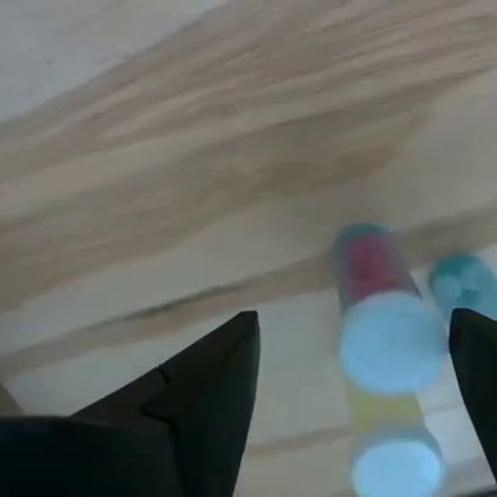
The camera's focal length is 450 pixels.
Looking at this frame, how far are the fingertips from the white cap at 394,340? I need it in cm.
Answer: 1.0 cm
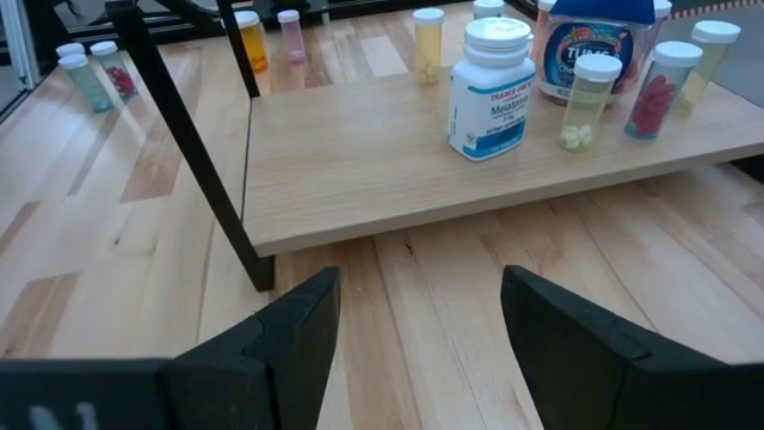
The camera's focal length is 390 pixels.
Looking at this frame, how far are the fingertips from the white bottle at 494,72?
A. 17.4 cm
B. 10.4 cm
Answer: A
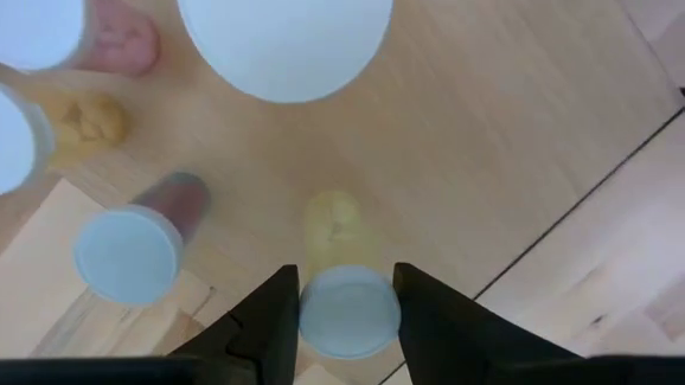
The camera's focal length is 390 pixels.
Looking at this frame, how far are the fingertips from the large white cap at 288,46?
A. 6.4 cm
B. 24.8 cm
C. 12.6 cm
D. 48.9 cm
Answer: A
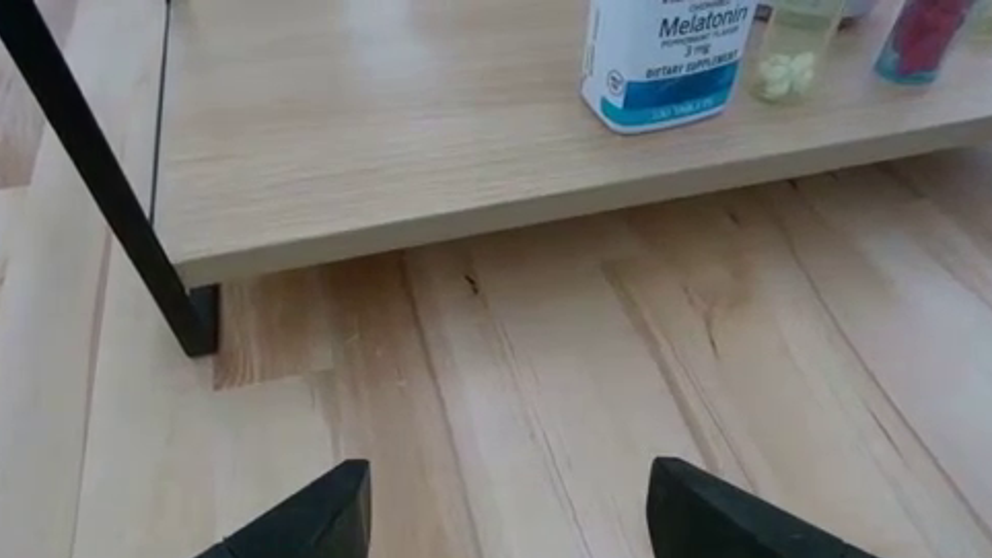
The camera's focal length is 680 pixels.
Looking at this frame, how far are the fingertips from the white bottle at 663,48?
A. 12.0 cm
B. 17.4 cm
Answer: B
